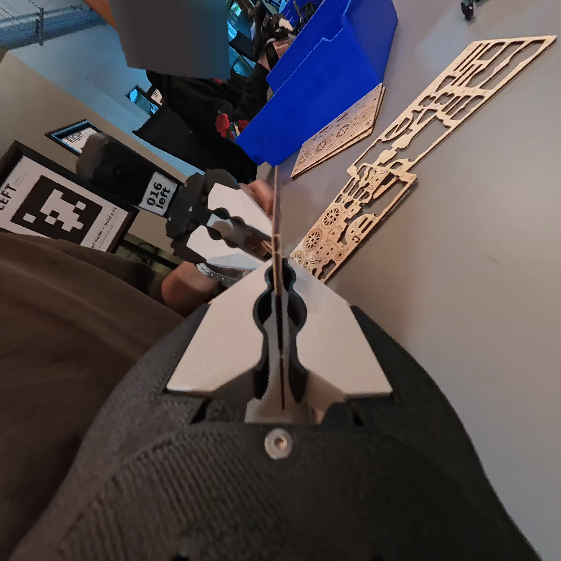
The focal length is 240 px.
In camera coordinates, the spot at pixel column 405, row 126 has a depth of 26.5 centimeters.
Straight-line distance, the spot at pixel column 417, row 127 to the spot at pixel column 216, row 109: 91.0 centimeters.
The distance of the spot at pixel column 543, row 416 from the spot at pixel column 405, row 126 is about 28.3 centimeters.
Going straight from the spot at pixel column 34, row 32 to the spot at pixel column 475, row 51 covers 515.0 centimeters.
Given the spot at pixel column 34, row 32 and the spot at pixel column 417, row 127, the farther one from the lens is the spot at pixel column 34, row 32.
